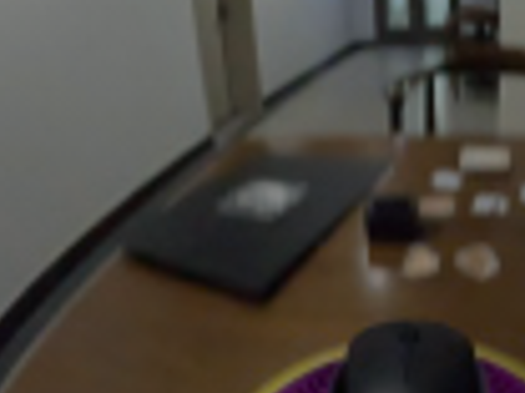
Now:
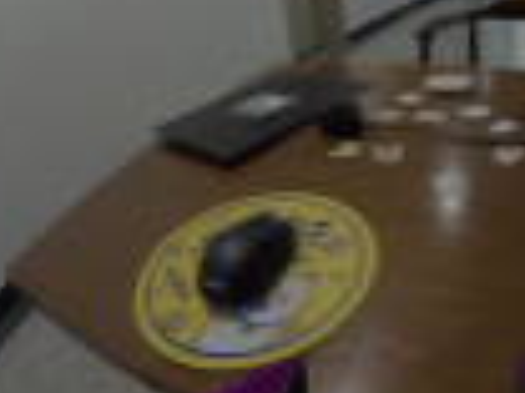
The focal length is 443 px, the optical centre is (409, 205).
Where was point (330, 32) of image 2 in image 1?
[245, 98]
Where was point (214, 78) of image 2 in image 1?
[134, 152]
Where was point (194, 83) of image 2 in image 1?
[114, 158]
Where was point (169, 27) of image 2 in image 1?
[87, 96]
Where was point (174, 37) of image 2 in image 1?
[92, 107]
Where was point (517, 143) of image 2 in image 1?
out of view
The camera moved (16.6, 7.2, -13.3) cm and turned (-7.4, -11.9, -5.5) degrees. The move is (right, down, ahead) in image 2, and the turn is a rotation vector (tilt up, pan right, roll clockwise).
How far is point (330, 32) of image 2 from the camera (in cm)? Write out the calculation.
Same point in image 1: (245, 98)
Lens distortion: too large to triangulate
Estimated depth ≈ 364.2 cm
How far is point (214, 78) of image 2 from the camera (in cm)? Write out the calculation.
Same point in image 1: (134, 152)
Lens distortion: too large to triangulate
Estimated depth ≈ 233.0 cm
